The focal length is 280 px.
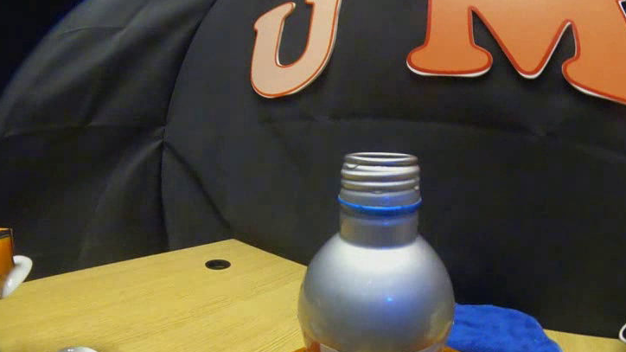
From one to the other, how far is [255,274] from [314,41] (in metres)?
0.484

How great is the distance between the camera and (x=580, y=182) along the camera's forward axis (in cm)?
22.7

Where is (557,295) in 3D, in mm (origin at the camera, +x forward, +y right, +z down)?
(235, 331, 169)

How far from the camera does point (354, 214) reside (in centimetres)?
8.0

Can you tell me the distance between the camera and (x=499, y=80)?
0.292 meters

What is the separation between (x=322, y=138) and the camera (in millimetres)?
463

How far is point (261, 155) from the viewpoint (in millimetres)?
544

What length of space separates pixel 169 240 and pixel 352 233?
0.878 m

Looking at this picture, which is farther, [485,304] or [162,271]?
[162,271]

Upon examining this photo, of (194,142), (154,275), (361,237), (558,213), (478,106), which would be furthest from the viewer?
(194,142)

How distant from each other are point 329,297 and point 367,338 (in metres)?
0.019

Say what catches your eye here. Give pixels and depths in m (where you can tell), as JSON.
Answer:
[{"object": "wooden table", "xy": [160, 320], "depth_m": 0.288}, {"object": "lid", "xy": [14, 275]}, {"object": "folded blue cloth", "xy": [501, 337]}, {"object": "silver water bottle", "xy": [376, 296]}]

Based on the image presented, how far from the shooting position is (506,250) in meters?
0.286

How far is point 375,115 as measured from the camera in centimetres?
40.3

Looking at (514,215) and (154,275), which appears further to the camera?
(154,275)

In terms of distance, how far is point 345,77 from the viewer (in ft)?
1.409

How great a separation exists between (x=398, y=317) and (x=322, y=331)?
0.083ft

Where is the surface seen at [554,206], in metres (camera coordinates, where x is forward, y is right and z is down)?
(0.250, 0.298, 0.025)
